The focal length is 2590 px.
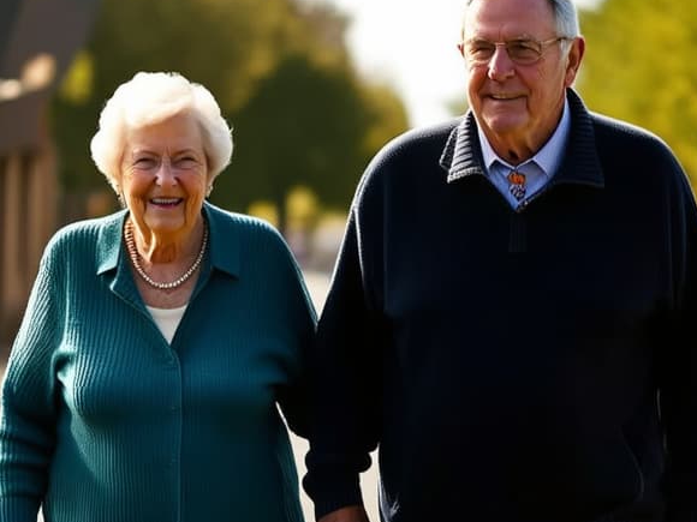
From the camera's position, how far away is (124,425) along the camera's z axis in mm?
5243

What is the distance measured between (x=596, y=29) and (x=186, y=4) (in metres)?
12.1

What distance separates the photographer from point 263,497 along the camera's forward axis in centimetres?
528

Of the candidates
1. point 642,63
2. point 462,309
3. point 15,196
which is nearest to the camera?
point 462,309

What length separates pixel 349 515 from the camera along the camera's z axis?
5299mm

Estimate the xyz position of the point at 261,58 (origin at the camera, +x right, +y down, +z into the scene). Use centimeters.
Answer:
(-226, -528, 6769)

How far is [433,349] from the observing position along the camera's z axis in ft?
16.7

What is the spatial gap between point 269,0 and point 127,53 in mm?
9818

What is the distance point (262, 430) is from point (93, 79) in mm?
58904

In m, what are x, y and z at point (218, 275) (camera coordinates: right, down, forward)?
(-0.27, 0.03, 5.40)

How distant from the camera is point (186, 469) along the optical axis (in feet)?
17.2

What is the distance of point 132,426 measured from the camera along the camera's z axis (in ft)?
17.2

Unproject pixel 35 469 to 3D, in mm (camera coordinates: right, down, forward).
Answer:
(-643, 430, 5354)

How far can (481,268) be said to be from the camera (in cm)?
510

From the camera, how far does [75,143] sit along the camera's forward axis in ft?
210

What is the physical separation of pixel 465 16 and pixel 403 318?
0.63m

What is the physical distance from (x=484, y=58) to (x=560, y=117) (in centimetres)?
24

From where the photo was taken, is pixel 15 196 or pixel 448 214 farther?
pixel 15 196

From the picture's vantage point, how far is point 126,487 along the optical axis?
17.1 feet

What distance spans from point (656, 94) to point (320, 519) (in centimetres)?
4915

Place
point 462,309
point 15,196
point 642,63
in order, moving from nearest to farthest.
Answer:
1. point 462,309
2. point 15,196
3. point 642,63

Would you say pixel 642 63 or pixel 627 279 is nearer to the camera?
pixel 627 279
